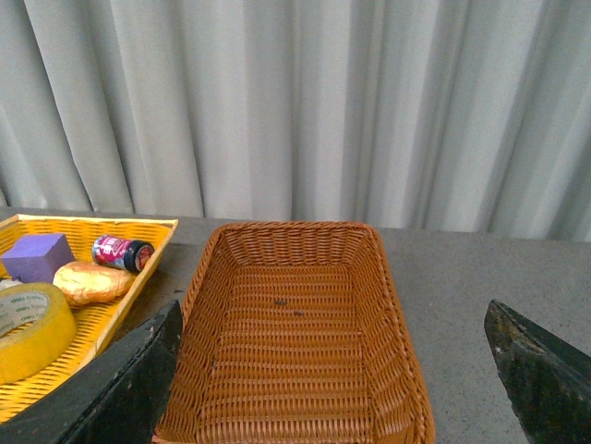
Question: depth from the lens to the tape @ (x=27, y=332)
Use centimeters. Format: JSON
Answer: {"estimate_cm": 38.9}

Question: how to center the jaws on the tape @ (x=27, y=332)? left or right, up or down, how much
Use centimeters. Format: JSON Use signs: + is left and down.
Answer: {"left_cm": 29.6, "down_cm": 22.3}

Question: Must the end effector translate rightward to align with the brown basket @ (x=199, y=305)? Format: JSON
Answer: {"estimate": false}

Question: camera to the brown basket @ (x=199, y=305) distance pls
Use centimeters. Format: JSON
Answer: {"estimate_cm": 42.3}

